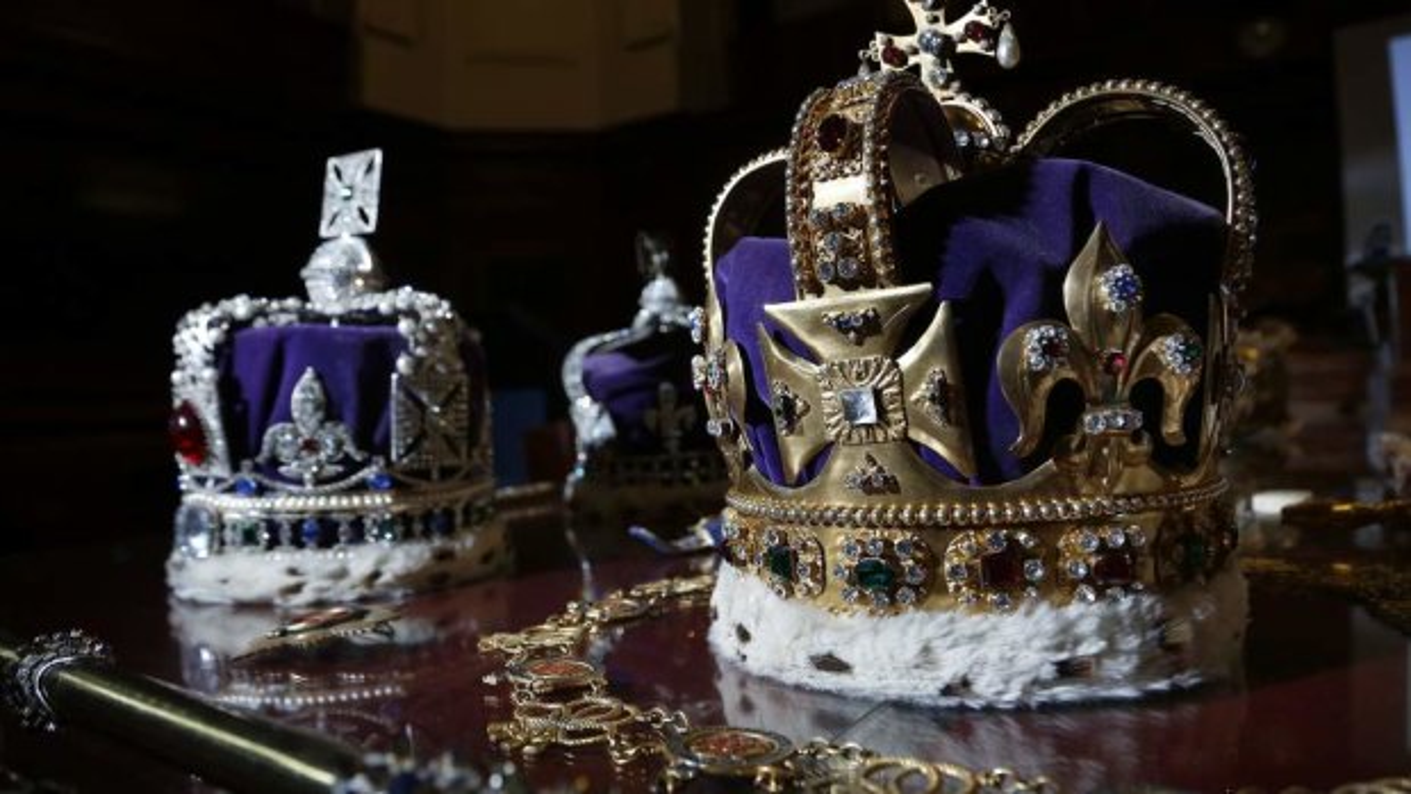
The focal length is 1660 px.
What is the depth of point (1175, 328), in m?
0.690
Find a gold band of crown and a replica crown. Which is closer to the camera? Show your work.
Gold band of crown: pixel (984, 560), depth ≈ 68.2 cm
Replica crown: pixel (331, 428), depth ≈ 96.1 cm
Depths: 68.2 < 96.1
Answer: gold band of crown
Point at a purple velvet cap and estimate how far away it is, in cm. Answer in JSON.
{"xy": [997, 287], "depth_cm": 68.3}
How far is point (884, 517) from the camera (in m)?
0.695
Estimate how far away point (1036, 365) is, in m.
0.672
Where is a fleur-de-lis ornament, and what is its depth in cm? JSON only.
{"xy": [1102, 360], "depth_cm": 68.0}
